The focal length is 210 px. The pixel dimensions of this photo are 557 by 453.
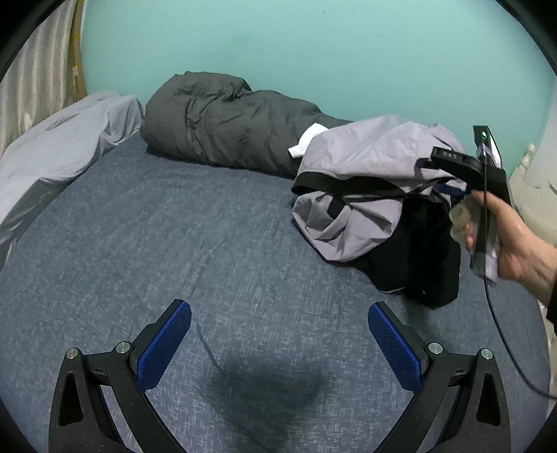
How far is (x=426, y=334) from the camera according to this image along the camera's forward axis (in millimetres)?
344

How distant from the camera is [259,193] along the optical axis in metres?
0.539

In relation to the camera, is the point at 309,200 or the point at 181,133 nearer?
the point at 309,200

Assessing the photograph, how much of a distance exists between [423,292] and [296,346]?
0.967 feet

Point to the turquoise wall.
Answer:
(313, 52)

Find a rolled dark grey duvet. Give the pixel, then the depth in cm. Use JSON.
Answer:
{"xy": [223, 122], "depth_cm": 50.5}

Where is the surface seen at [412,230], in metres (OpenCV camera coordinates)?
(0.253, -0.012, 0.351)

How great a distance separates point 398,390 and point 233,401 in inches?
11.06

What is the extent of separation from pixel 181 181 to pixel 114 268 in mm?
294

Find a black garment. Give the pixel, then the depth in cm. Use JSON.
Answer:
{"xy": [428, 251], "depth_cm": 35.9}

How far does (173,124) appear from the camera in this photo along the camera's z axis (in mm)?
491

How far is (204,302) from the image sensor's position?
33.3 cm

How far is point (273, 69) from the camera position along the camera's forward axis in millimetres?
678

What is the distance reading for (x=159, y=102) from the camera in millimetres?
464

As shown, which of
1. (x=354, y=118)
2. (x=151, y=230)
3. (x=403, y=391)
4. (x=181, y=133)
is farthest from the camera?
(x=354, y=118)

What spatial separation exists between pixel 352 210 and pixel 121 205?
0.540 m

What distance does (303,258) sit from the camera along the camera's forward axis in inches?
16.91

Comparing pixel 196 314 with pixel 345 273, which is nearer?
pixel 196 314

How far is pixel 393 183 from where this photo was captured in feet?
1.125

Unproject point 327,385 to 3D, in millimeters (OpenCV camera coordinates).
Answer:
(74, 231, 268)

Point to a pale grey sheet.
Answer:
[59,146]
